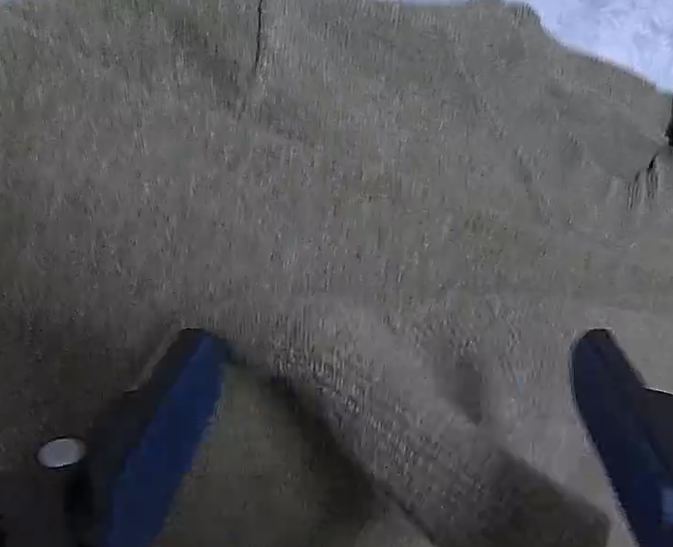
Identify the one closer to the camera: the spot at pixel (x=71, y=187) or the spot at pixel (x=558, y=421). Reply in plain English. The spot at pixel (x=71, y=187), it seems.
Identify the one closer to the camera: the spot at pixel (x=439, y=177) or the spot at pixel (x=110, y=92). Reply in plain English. The spot at pixel (x=110, y=92), it seems.
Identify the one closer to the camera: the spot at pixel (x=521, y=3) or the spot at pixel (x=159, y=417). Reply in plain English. The spot at pixel (x=159, y=417), it seems.
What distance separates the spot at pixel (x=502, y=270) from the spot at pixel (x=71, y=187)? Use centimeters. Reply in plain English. I get 15 centimetres.
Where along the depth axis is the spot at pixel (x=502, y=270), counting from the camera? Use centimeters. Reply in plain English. Estimated at 21 centimetres.
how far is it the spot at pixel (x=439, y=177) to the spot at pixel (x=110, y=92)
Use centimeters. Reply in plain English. Just about 11 centimetres.
